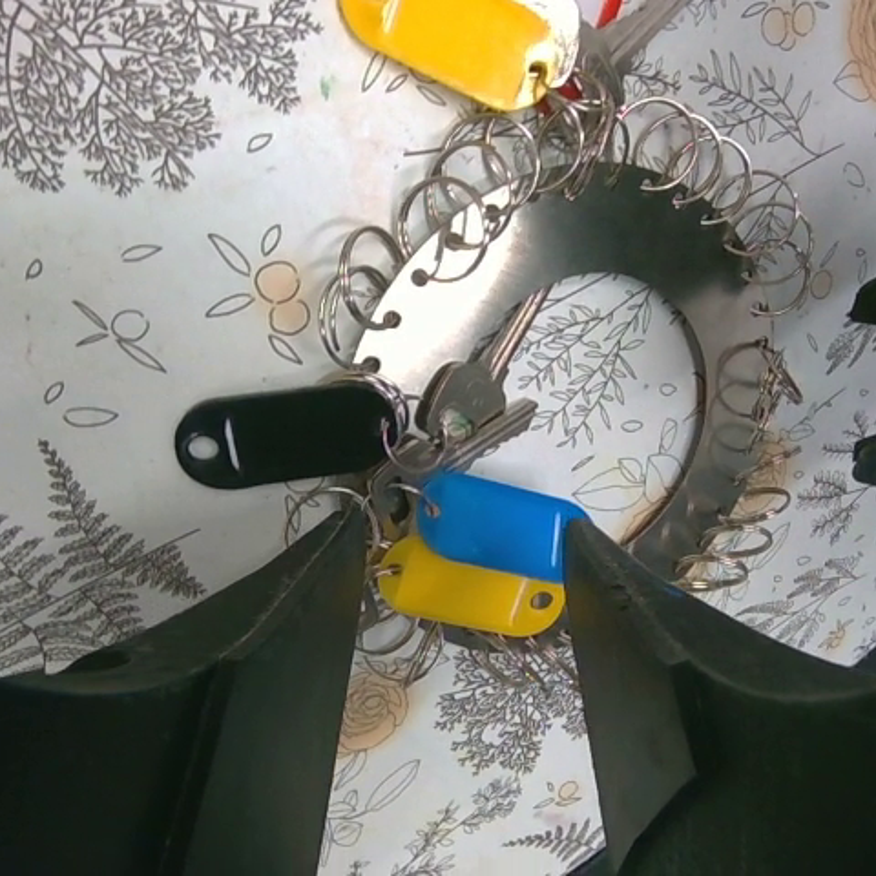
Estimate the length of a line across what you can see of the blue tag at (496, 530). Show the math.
Real size ~ 2.0 cm
Edge pixels: (487, 566), (508, 486)
Size in the image = sqrt((508 - 487)**2 + (566 - 486)**2) = 83 px
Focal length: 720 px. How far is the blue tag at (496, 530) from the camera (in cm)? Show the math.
Depth = focal length * real size / size in the image = 720 * 2.0 / 83 = 17.3 cm
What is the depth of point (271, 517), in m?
0.171
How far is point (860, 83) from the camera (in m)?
0.208
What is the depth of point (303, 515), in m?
0.174
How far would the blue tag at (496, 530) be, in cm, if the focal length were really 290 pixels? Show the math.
Depth = focal length * real size / size in the image = 290 * 2.0 / 83 = 7.0 cm
